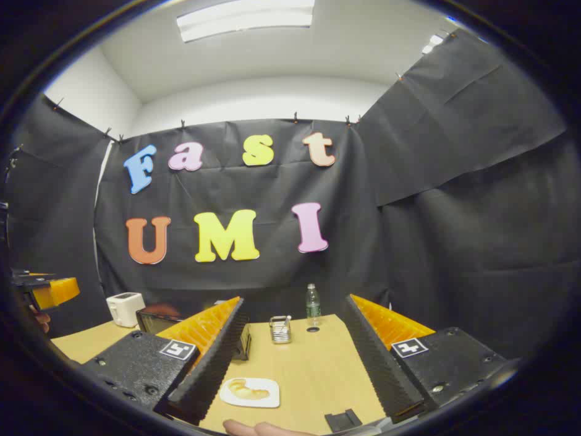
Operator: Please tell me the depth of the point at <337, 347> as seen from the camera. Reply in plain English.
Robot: It's roughly 53.6 cm from the lens.
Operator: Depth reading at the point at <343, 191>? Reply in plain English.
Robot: Depth: 120.1 cm.
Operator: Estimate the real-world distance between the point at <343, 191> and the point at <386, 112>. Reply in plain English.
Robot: My estimate is 65.3 cm.
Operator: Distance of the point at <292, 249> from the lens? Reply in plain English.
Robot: It's 107.9 cm away.
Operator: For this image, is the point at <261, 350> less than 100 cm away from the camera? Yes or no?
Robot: yes
